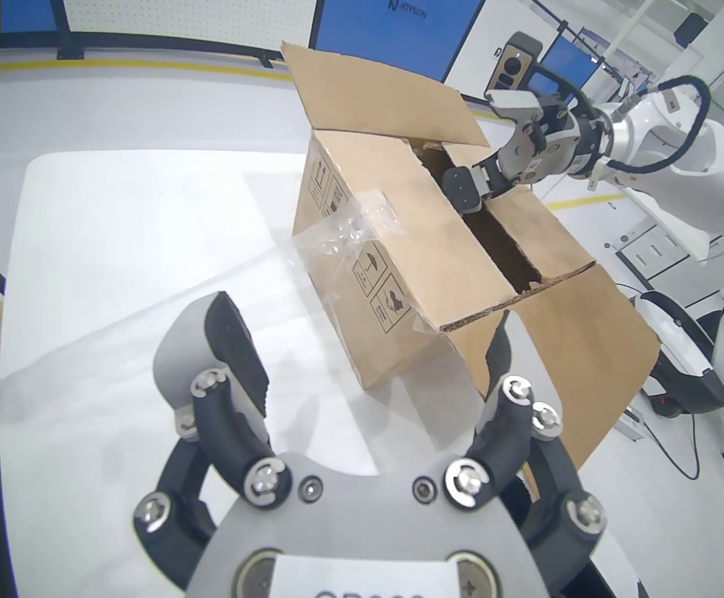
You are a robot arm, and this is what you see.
* **point column 621, row 498 camera range (millimeters):** 1059
* **point column 637, row 462 distance from lens (millimeters):** 1186
* **closer: point column 201, row 158 or point column 339, row 347:** point column 339, row 347
* **distance from camera to point column 218, row 38 (millimeters):** 1653
* **depth reading for point column 405, row 65 (millimeters):** 2457
* **estimated depth of point column 322, row 86 (millimeters):** 290
* **point column 637, row 462 ↔ point column 405, row 65 distance (millimeters):** 3401
